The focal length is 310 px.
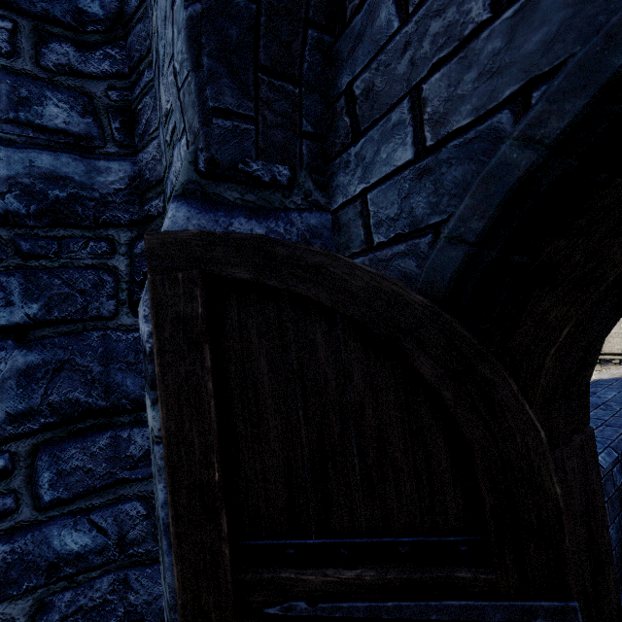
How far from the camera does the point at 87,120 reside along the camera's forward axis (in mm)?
2182

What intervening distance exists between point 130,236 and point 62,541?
196 cm

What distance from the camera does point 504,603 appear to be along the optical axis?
0.59m

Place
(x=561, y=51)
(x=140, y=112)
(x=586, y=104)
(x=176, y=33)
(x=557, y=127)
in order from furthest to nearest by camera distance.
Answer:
(x=140, y=112)
(x=176, y=33)
(x=561, y=51)
(x=557, y=127)
(x=586, y=104)

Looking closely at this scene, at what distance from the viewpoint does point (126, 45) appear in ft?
7.39

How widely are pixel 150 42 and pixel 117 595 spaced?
362 centimetres

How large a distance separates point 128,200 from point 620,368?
7810mm

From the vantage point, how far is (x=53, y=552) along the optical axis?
6.13ft

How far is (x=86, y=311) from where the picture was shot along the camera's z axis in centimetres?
207

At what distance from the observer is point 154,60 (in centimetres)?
199

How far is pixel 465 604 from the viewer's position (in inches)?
23.4

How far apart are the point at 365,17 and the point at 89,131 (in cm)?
213

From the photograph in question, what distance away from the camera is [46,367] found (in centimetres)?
193

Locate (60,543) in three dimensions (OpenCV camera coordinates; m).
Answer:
(-1.52, 1.41, 1.89)

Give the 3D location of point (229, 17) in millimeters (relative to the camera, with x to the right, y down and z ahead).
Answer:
(-240, -871, 921)

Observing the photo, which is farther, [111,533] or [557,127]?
[111,533]

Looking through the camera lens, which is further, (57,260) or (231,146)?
(57,260)

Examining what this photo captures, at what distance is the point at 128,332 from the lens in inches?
84.0

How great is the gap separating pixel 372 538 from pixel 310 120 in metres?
1.27

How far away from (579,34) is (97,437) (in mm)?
2723

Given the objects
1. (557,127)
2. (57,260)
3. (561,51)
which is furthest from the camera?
(57,260)

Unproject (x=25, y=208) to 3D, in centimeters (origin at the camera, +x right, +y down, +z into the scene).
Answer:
(-180, -65, 196)

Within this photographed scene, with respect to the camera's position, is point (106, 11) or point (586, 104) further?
point (106, 11)
